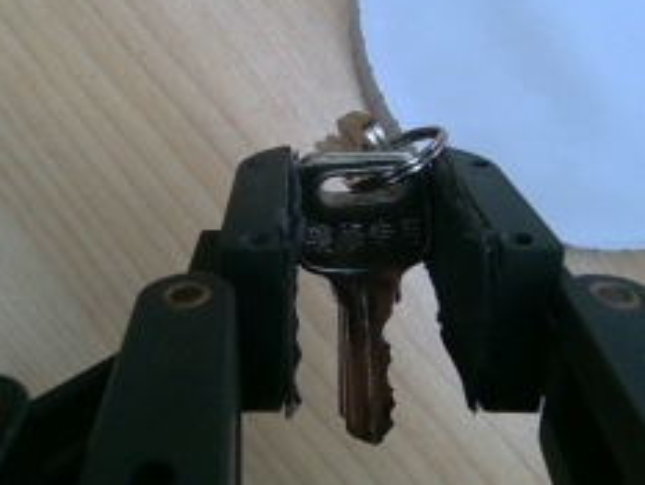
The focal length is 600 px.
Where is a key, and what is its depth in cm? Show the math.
Location: (364, 245)
Edges: (365, 153), (365, 439)
Size in pixels = 439 - 153 = 286 px
True size ≈ 4.7 cm
Distance from the camera = focal length × true size / size in pixels = 600 × 4.7 / 286 = 9.9 cm
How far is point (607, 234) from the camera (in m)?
0.198
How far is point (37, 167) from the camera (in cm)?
20.1
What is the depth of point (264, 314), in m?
0.077
